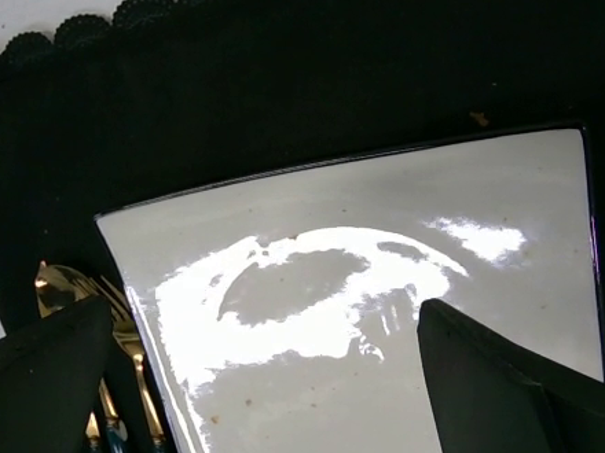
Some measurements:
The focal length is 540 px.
The point at x=26, y=35 is how far from the point at x=574, y=301? In mm, please. It's about 282 mm.
Determine whether the point at x=583, y=205 is positioned at a distance of less than 380 mm from the camera. Write 1 for yes and 0 for no. 1
From where this photo was taken, how far away is the point at x=431, y=306? In mm, please. Around 140 mm.
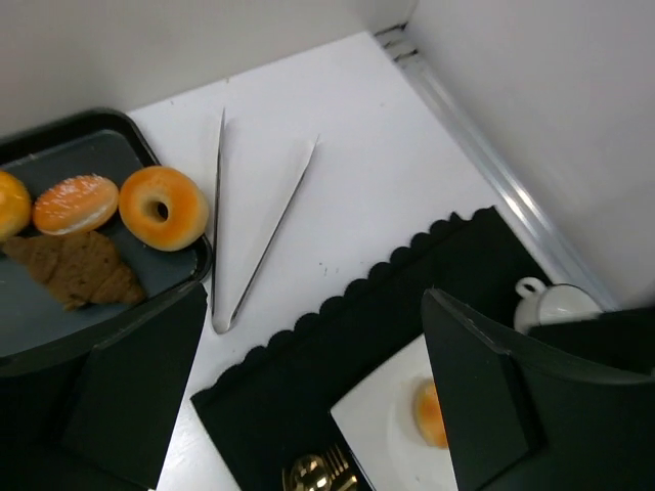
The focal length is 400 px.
The point at x=262, y=148 is how far from the point at x=505, y=28? In mm, please. It's about 386 mm.
Determine whether the point at x=586, y=35 is positioned at a distance of less than 360 mm from the camera. Write 1 for yes and 0 for no. 0
From where this photo was taken, how far away is the point at x=351, y=29? In mm, please. Around 617 mm.
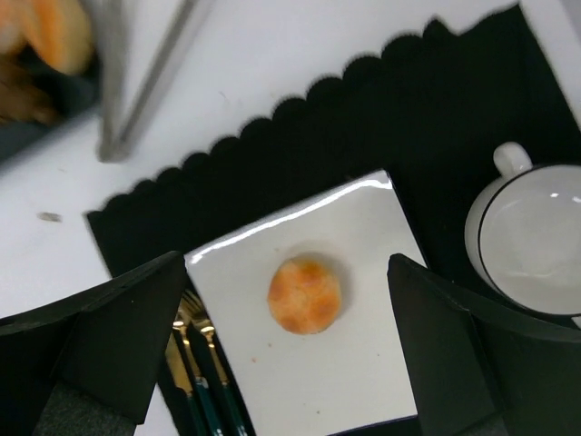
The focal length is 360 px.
The point at x=12, y=287 is how far from the point at x=86, y=287? In mm, please. It's about 114 mm.
Determine whether the point at x=12, y=287 is positioned at a distance of less than 1100 mm from the camera. Write 1 for yes and 0 for no. 1
From where this photo was taken, how far away is the point at x=376, y=150? In mm, please. Around 319 mm.
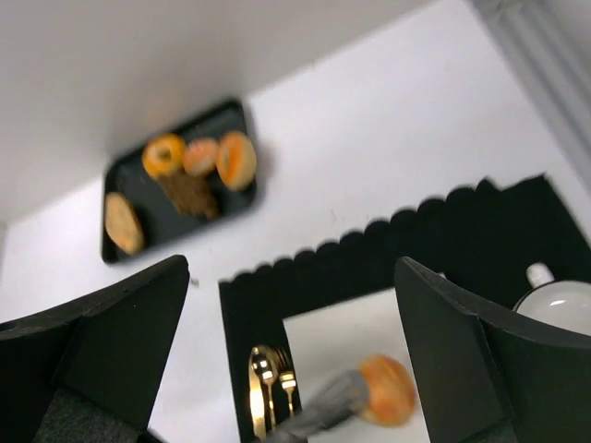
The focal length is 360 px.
The point at x=355, y=44 is how far from the point at x=408, y=361? In mm, please. It's about 504 mm.
Determine whether the point at x=355, y=44 is positioned at a distance of less than 300 mm from the camera. Write 1 for yes and 0 for no. 0
From where this photo was taken, how far away is the point at x=127, y=244? In mm, please. Around 639 mm.
